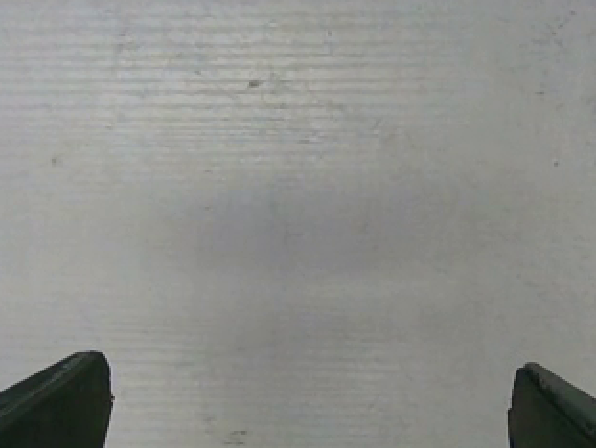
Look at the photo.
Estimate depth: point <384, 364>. approx. 28 cm
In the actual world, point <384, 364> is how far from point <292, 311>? approx. 4 cm
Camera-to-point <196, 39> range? approx. 27 cm
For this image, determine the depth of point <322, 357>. approx. 28 cm
